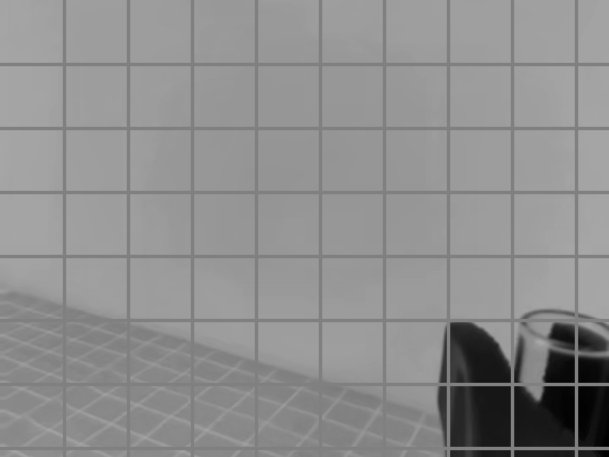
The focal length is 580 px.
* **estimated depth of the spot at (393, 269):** 63.7 centimeters.
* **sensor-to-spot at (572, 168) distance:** 53.0 centimeters.
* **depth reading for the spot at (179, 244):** 77.4 centimeters.
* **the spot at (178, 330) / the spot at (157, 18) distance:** 40.7 centimeters.
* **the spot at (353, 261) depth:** 65.8 centimeters.
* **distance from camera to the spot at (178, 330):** 81.1 centimeters.
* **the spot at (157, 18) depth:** 69.4 centimeters.
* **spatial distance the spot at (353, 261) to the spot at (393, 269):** 4.7 centimeters.
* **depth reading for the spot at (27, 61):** 81.8 centimeters.
